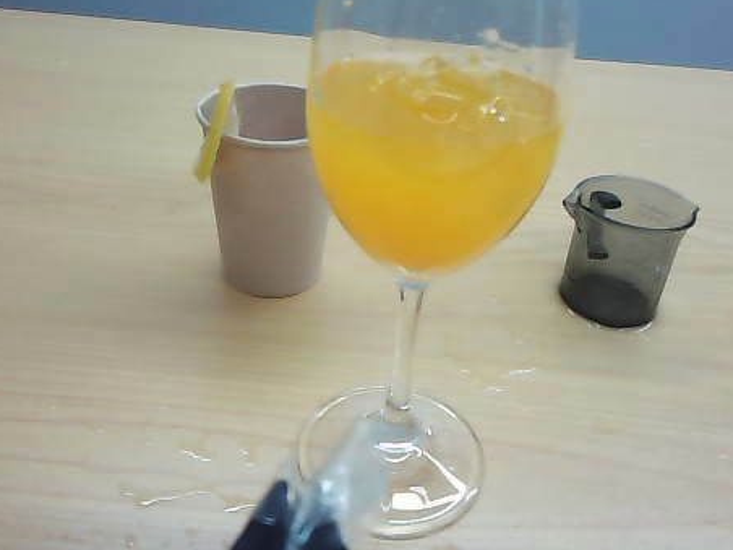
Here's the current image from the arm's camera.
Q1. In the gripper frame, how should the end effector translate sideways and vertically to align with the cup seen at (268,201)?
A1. left by 3.9 cm, down by 8.1 cm

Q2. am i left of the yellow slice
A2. no

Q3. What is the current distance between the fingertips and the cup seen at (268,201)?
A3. about 25.4 cm

